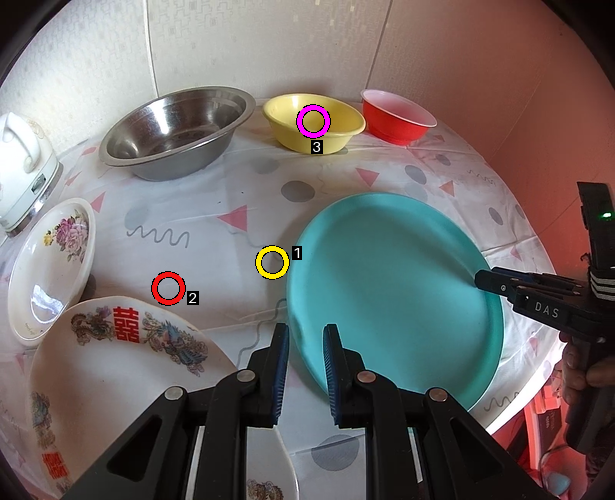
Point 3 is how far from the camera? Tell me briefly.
Roughly 0.264 m.
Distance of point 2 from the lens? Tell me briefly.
0.151 m or so.
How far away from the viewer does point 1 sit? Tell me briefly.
Close to 0.172 m.
